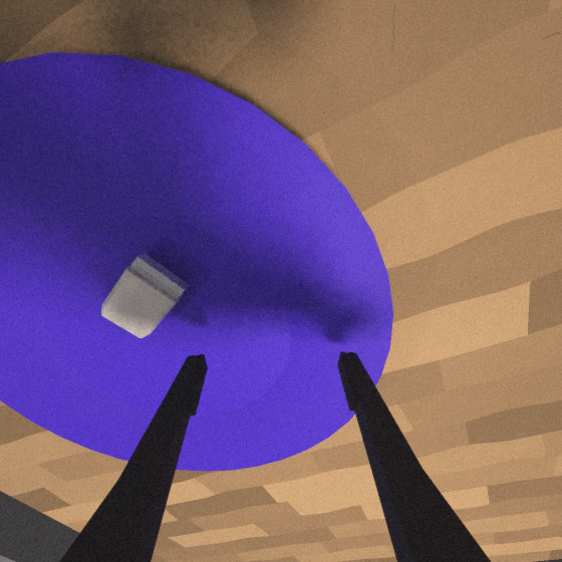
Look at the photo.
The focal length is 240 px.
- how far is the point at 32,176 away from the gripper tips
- 13.5 centimeters
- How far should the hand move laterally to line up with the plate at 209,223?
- 2.9 centimeters left
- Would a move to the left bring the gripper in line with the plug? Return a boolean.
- true
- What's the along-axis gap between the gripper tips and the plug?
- 2.0 centimeters
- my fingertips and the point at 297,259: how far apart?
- 5.3 centimeters
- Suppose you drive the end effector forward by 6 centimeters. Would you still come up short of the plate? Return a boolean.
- false
